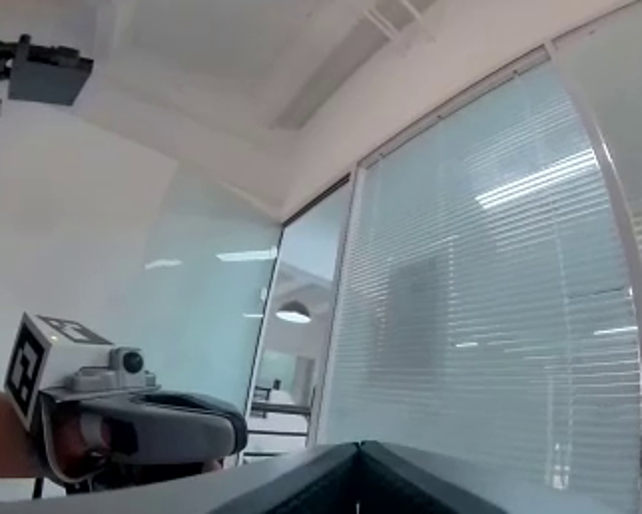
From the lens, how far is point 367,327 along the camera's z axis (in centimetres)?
101.9

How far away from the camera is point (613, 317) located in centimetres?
41.3

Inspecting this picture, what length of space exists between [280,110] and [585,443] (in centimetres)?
261.5

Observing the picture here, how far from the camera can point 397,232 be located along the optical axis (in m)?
1.074

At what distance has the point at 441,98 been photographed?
42.84 inches

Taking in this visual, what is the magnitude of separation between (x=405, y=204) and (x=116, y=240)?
4.822 feet

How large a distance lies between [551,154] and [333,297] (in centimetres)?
91.4

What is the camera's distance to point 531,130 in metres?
0.724

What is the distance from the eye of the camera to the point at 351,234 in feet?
4.333

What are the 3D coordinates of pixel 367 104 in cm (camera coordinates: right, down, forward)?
(24.7, -87.0, 163.6)

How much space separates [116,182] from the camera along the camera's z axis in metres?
1.568

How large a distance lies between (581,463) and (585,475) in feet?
0.083

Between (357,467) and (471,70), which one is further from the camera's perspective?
(471,70)

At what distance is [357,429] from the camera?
873 millimetres

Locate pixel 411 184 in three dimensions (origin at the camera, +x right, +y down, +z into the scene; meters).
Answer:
(0.336, -0.281, 1.104)

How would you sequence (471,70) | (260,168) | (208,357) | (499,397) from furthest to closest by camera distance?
1. (260,168)
2. (208,357)
3. (471,70)
4. (499,397)

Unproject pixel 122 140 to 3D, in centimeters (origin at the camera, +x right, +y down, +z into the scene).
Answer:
(-118.1, -71.1, 164.0)

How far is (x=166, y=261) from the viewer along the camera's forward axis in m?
1.635

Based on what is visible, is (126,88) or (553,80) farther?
(126,88)

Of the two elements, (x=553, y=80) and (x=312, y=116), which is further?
(x=312, y=116)

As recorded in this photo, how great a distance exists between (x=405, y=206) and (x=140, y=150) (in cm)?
158.0

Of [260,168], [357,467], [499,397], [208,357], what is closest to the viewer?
[357,467]

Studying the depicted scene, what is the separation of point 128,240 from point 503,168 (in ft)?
5.735
